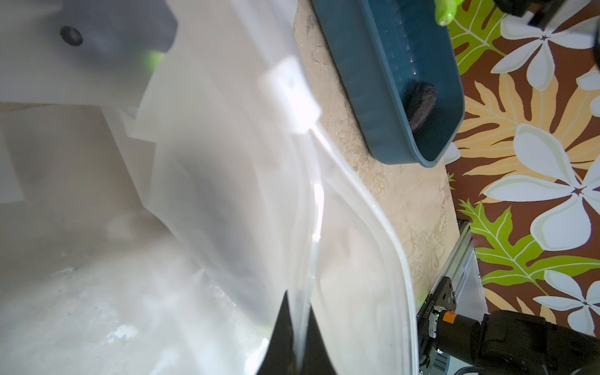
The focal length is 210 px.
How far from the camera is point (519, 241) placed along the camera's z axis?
49.3 centimetres

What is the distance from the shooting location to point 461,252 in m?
0.514

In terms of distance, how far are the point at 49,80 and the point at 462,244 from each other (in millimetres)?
715

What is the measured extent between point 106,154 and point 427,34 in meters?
0.474

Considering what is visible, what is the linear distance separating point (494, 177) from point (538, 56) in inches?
9.15

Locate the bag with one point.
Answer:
[357,253]

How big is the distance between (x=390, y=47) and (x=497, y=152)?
0.344 m

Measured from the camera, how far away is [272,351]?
0.205 feet

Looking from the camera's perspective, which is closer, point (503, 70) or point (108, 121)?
point (108, 121)

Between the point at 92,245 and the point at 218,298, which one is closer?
the point at 92,245

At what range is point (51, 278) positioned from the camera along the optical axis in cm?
11.9

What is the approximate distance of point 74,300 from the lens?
123 millimetres

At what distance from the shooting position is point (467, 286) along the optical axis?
512mm

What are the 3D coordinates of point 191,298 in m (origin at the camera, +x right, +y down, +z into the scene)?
(-0.081, 0.081, 0.159)

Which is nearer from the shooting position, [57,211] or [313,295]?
[57,211]

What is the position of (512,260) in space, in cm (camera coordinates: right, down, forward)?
(52.7, 17.5, 51.6)

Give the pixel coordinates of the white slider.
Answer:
[291, 94]

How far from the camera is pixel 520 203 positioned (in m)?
0.472

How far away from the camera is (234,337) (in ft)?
0.577
